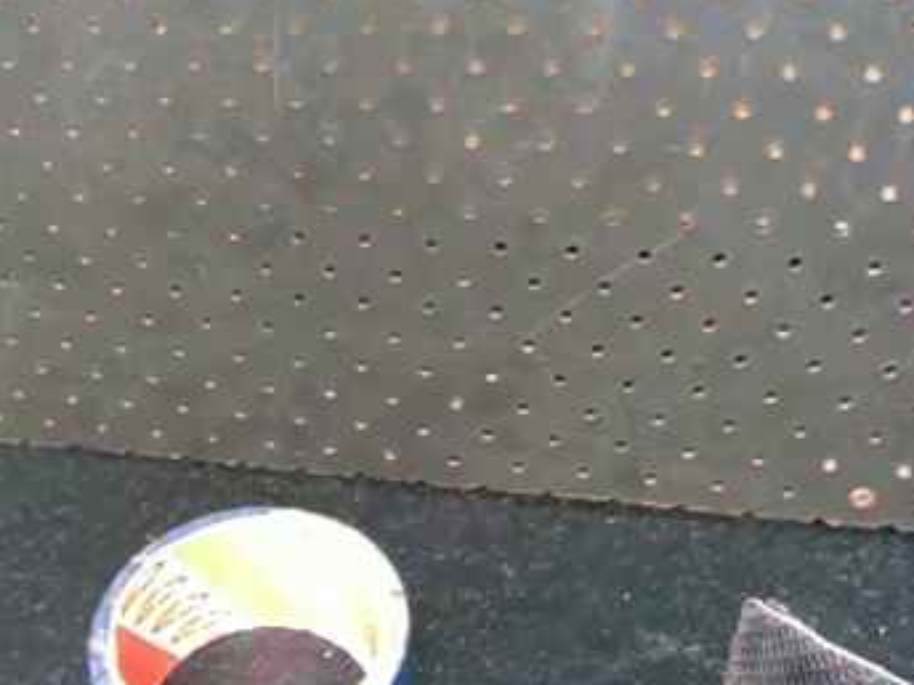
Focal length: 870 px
Moving forward 8.3 in along where it's aimed, does the hand stay short of the tape roll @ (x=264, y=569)?
no

fingertips—the pegboard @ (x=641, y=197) distance in inches? Round it.
10 in

lateral offset of the tape roll from the gripper fingers in inches? Round it.
left 1 in

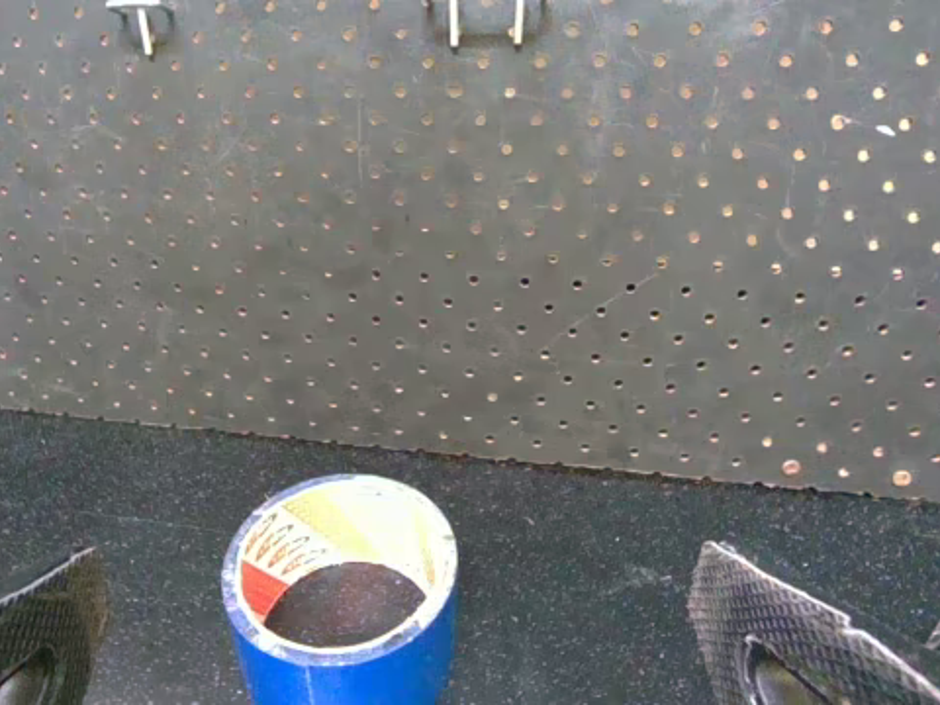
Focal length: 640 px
Moving forward 5 in along where it's aimed, does the hand stay short of the pegboard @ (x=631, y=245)?
yes

fingertips—the tape roll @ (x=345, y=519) distance in inches? Round it.
8 in

lateral offset of the pegboard from the gripper fingers in inches? Round it.
right 4 in

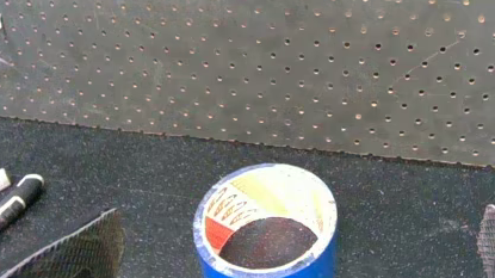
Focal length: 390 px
Moving forward 2.4 in along where it's aimed, does the hand stay short of the tape roll?
yes

fingertips—the pegboard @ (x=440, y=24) distance in inches? Round it.
10 in

